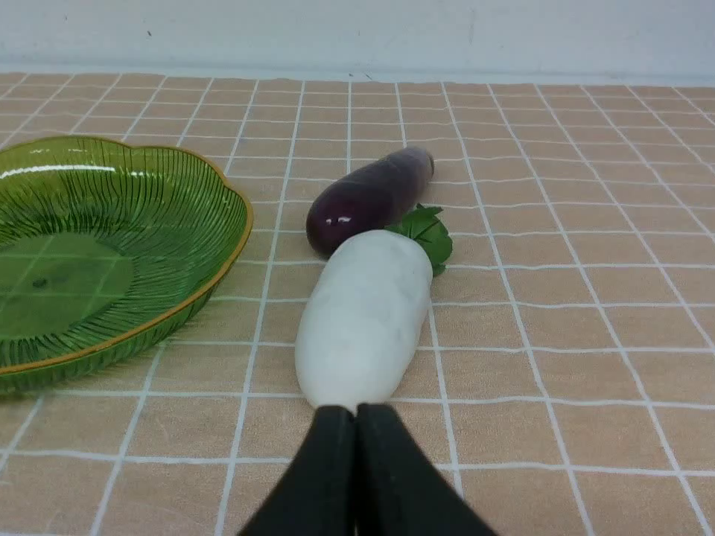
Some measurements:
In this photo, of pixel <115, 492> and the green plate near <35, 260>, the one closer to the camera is pixel <115, 492>.
